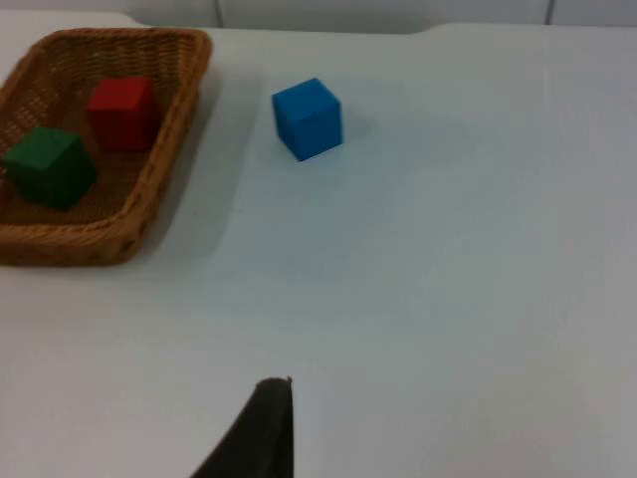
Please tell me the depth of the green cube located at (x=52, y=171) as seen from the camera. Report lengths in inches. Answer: approx. 20.3 in
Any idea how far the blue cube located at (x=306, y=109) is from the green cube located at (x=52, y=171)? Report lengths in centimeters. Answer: approx. 22.6 cm
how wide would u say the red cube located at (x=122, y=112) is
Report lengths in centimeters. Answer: approx. 6.9 cm
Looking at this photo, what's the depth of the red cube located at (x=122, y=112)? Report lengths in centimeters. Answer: approx. 55.9 cm
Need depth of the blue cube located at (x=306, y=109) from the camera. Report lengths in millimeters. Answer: approx. 554 mm
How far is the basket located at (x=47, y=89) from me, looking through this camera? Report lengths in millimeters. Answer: approx. 634 mm
